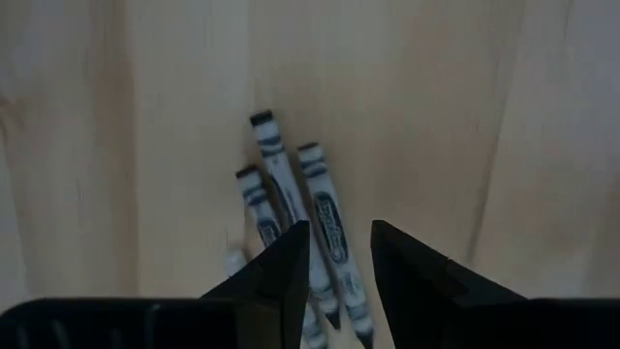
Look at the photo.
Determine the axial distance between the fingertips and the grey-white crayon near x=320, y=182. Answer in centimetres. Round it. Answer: Looks like 1 centimetre.
